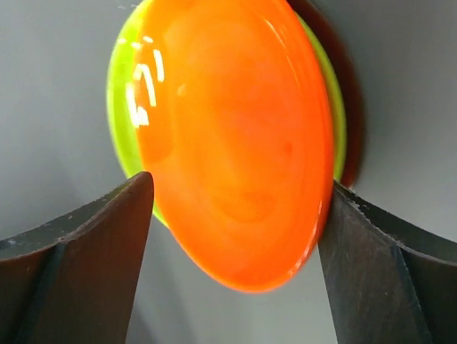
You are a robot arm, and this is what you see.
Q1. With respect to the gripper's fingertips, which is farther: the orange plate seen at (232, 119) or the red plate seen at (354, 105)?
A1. The red plate.

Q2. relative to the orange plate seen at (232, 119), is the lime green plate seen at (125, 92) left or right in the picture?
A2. Left.

